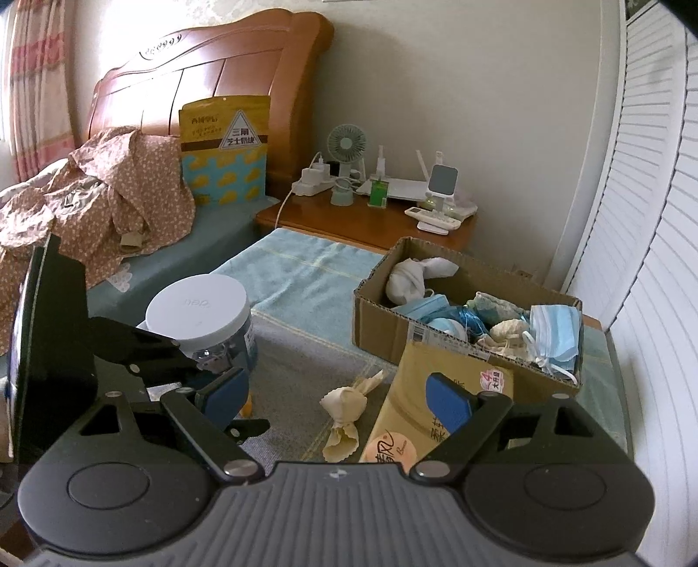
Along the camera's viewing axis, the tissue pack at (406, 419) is 19.6 centimeters out.
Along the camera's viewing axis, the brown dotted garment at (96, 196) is 61.7 centimeters out.
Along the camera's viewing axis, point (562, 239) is 77.0 centimeters out.
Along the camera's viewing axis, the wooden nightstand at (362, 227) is 71.1 centimeters out.
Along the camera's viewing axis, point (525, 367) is 22.7 centimeters out.
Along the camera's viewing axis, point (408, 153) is 89.1 centimeters out.
